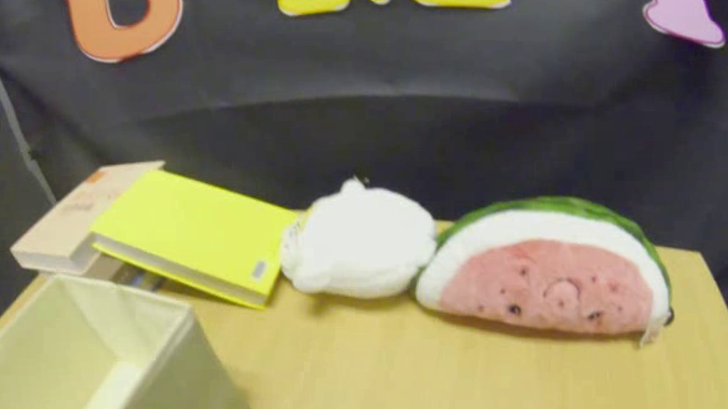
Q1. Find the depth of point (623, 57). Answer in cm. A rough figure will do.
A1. About 47 cm.

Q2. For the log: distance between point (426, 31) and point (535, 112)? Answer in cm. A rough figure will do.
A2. About 21 cm.

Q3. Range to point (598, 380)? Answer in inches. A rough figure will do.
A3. About 13 in.

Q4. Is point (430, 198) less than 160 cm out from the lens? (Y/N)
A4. Y.

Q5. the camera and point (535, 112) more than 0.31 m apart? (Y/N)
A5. Y.

